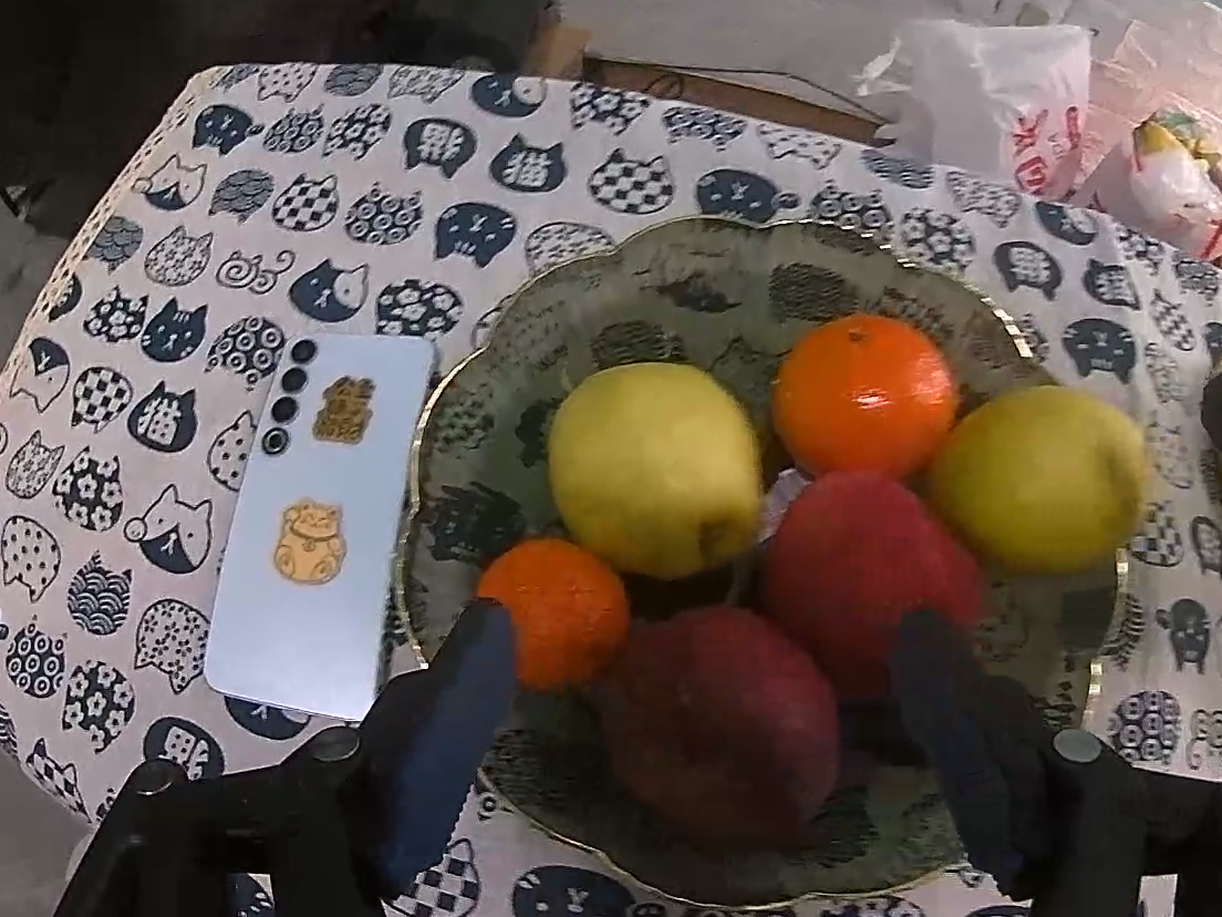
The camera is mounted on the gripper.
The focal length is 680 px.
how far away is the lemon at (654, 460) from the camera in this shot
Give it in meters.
0.203 m
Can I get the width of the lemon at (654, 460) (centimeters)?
6.8 cm
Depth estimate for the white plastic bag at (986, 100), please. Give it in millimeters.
615 mm
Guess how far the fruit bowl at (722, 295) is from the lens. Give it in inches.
11.8 in
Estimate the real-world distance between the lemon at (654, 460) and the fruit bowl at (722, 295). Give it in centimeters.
12.0 cm
